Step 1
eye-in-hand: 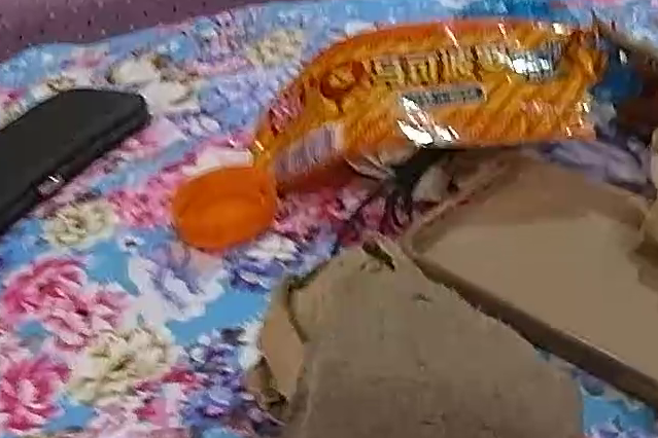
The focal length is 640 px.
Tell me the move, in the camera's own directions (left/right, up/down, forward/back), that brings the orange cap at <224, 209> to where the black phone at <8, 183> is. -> Left 115 mm / up 19 mm / forward 19 mm.
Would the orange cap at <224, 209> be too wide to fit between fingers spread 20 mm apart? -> Yes.
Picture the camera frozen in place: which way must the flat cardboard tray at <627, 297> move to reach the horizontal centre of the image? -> Left.
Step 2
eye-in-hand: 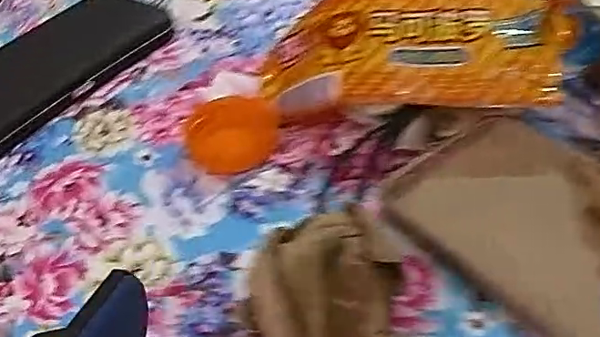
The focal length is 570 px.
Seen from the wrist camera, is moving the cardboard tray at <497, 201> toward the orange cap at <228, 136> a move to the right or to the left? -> Left.
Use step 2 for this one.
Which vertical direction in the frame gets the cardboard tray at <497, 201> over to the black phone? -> Up.
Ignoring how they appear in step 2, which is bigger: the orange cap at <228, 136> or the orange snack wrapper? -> The orange snack wrapper.
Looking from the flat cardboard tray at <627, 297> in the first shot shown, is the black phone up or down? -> Up.
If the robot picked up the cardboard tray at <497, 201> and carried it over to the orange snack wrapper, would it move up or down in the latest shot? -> Up.
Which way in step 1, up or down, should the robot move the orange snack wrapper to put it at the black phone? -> Down.
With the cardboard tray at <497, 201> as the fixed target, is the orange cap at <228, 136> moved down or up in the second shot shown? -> Down.
